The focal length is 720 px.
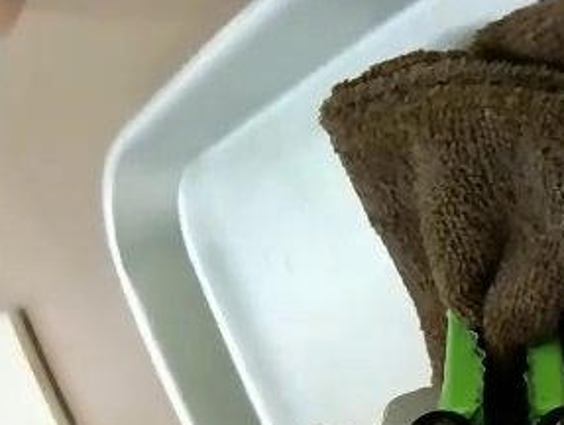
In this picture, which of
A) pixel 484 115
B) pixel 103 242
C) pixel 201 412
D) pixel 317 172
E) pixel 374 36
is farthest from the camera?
pixel 103 242

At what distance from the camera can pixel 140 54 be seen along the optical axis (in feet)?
0.861

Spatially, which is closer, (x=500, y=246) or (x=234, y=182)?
(x=500, y=246)

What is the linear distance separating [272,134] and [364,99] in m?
0.078

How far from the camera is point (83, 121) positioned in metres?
0.323

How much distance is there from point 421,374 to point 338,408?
4.7 cm

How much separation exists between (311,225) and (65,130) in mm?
180

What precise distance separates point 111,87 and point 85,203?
0.082 meters

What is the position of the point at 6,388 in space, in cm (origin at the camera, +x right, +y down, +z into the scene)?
(-21.3, 13.8, 51.9)

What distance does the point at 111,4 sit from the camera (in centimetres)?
27.2

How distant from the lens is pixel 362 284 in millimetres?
203

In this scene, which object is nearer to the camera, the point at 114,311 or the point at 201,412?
the point at 201,412

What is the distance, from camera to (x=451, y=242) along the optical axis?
5.02 inches

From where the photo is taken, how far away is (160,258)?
0.273 meters

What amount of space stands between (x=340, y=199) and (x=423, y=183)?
0.224 feet

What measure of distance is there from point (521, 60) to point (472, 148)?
0.020 metres

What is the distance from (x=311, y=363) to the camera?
236mm

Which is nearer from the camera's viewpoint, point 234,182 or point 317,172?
point 317,172

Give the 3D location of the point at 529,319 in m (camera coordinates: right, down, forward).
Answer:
(0.043, 0.020, 0.121)

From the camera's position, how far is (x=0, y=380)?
0.520m

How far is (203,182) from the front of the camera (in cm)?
25.2

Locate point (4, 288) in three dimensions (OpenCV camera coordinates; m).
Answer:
(-0.222, 0.063, 0.546)

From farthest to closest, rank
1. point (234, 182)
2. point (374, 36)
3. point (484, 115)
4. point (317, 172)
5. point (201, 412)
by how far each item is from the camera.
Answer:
point (201, 412), point (234, 182), point (317, 172), point (374, 36), point (484, 115)
